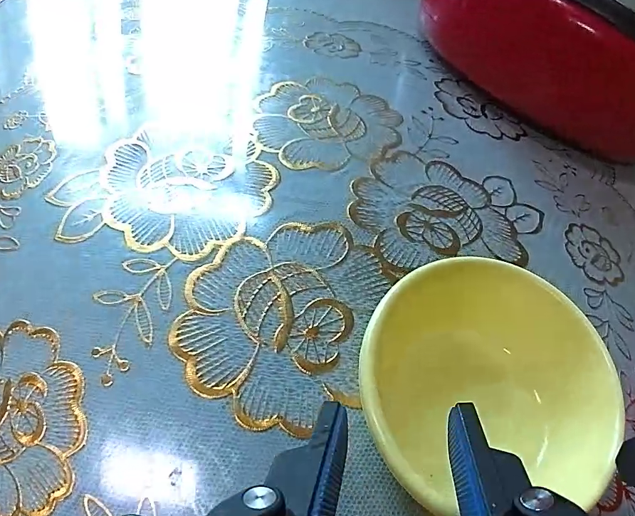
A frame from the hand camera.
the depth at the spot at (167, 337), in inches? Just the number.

7.3

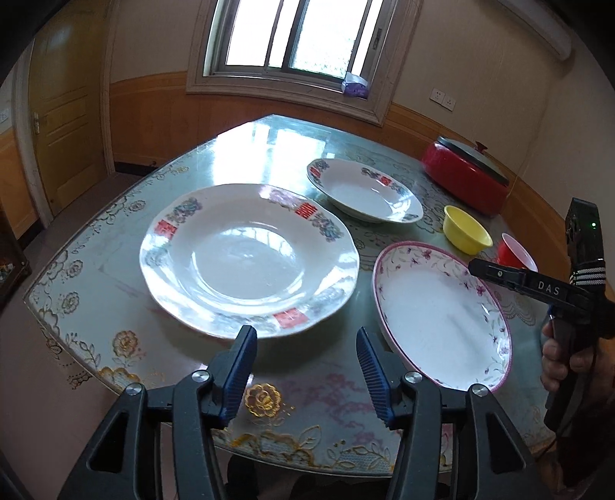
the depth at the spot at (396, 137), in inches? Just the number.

48.2

